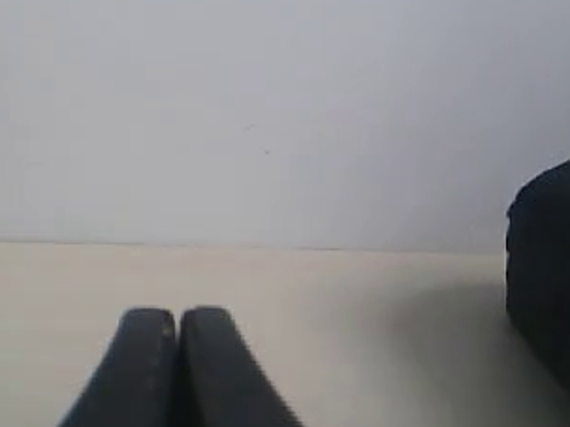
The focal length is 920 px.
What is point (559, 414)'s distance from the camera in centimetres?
56.3

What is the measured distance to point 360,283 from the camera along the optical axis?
682mm

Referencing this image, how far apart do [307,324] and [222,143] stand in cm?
14.7

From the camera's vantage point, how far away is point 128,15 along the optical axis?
621 mm

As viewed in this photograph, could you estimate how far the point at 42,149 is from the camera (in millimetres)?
652

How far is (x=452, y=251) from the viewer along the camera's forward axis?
74.6 cm

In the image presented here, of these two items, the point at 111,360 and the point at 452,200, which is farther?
the point at 452,200

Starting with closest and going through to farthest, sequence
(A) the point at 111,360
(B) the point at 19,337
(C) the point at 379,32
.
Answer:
(A) the point at 111,360
(B) the point at 19,337
(C) the point at 379,32

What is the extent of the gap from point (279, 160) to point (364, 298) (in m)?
0.12

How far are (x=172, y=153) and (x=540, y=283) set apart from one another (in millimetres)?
269

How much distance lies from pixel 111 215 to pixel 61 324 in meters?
0.12

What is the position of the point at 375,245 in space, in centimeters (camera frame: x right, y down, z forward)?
(6.9, 2.4, 74.1)

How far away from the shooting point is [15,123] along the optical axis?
63.9 centimetres

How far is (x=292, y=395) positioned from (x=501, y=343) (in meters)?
0.16

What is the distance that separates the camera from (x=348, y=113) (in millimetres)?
688

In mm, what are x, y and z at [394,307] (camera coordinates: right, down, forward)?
(73, 63, 656)

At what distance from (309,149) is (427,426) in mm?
233

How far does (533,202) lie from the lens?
0.57m

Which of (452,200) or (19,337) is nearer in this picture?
(19,337)

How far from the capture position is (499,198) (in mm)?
745

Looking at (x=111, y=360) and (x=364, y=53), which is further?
(x=364, y=53)

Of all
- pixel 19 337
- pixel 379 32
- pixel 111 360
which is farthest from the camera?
pixel 379 32

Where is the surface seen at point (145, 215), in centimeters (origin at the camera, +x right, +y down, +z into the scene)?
(-10.4, 0.2, 69.3)
